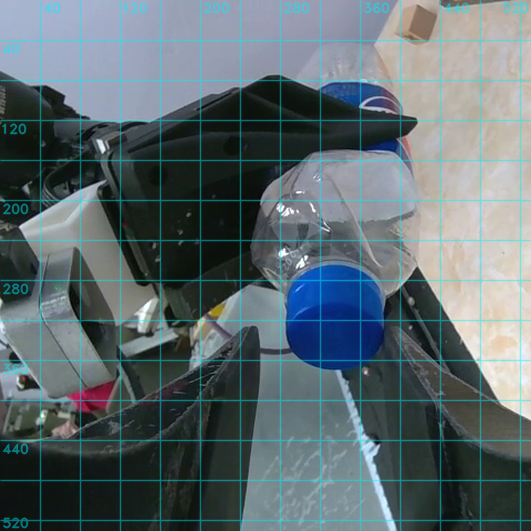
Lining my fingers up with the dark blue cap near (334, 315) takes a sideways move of 0.4 centimeters to the right.
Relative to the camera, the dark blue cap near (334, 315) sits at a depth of 13.6 centimeters.
